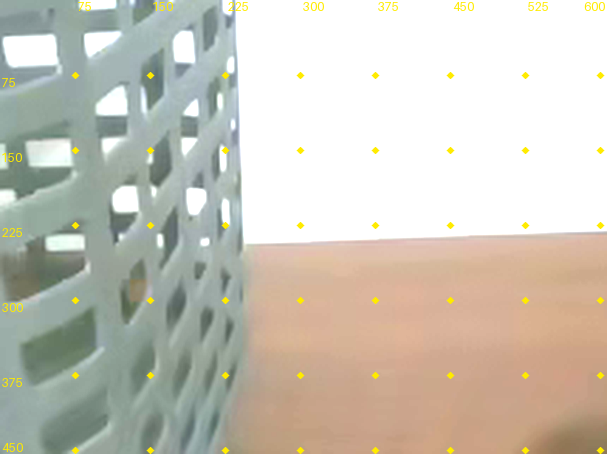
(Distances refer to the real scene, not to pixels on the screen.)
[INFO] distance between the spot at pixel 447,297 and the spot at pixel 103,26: 0.346 metres
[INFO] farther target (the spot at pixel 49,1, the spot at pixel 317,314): the spot at pixel 317,314
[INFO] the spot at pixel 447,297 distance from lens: 0.531 metres
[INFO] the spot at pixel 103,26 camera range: 0.222 metres
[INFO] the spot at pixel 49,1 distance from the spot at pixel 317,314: 0.351 metres
